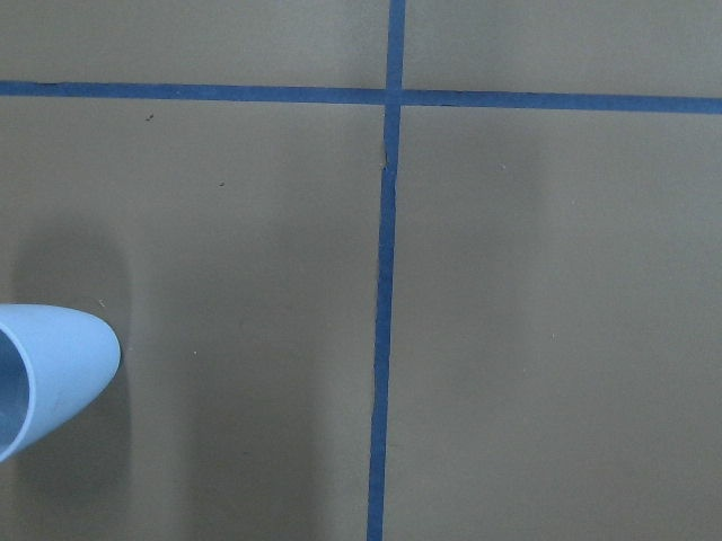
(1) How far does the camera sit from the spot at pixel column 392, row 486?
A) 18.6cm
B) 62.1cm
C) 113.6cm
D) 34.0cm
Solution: D)
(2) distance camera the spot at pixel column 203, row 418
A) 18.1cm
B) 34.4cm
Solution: B)
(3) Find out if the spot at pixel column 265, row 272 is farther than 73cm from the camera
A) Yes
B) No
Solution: B)
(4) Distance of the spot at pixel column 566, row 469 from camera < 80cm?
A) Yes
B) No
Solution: A)
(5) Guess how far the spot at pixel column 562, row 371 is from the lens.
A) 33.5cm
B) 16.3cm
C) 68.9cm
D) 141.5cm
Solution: A)
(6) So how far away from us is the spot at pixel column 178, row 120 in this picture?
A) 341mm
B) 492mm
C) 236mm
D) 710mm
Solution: A)
